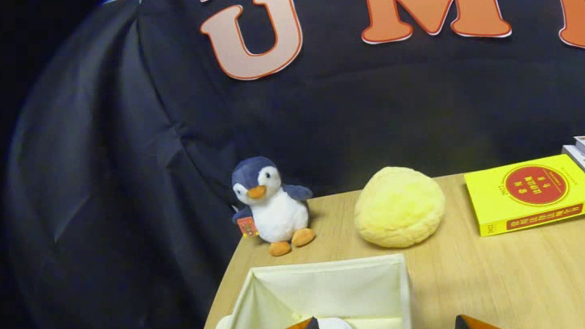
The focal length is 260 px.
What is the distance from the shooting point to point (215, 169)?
0.891m

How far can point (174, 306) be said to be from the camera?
75.3cm

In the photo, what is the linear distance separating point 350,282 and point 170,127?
834 millimetres

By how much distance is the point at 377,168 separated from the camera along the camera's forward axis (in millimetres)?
700

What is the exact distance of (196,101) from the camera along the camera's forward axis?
81.7 cm

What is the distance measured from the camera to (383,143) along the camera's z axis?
2.163ft

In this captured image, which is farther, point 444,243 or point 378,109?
point 378,109

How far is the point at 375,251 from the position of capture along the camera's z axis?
44.3 cm

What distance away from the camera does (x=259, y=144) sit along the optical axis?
32.51 inches

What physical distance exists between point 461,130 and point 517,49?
0.974ft

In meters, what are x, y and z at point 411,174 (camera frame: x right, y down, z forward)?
(0.211, 0.017, 0.441)

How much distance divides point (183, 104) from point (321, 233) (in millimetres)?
663

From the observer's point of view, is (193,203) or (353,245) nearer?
(353,245)

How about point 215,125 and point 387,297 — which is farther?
point 215,125

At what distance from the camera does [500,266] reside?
290 millimetres

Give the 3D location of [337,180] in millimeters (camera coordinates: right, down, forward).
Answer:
(131, 53, 770)

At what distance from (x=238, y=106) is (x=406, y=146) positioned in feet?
1.651
